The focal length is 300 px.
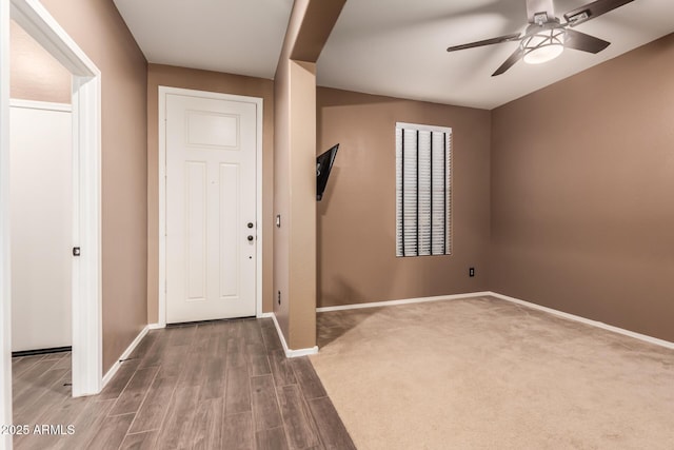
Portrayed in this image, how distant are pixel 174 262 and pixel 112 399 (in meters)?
1.56

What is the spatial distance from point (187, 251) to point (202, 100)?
1686 millimetres

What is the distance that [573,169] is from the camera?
3510mm

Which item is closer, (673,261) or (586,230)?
(673,261)

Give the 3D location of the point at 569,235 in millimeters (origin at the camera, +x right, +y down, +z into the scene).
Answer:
(2771, 126, 3549)

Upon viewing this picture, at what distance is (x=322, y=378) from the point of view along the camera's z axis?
7.14 feet

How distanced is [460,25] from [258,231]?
9.30ft

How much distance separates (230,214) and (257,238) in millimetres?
415

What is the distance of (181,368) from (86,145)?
5.67ft

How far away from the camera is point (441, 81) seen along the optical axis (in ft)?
11.9

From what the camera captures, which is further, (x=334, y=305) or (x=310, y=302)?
(x=334, y=305)

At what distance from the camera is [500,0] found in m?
2.24

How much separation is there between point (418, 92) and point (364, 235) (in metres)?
2.03

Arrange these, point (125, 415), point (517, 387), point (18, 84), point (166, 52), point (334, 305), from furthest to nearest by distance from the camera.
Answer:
point (334, 305)
point (166, 52)
point (18, 84)
point (517, 387)
point (125, 415)

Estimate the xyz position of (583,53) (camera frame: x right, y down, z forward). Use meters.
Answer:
(2.48, -1.72, 2.99)

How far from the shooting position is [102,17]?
2.11 meters

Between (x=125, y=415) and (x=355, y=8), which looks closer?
(x=125, y=415)

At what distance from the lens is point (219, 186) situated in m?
3.38

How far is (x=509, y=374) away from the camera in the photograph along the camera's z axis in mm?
2244

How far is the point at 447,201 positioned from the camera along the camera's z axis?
4441 millimetres

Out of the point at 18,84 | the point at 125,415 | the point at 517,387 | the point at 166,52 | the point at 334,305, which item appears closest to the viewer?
the point at 125,415

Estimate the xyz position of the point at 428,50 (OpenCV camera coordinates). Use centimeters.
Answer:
(90, -173, 294)

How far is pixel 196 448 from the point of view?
4.94ft
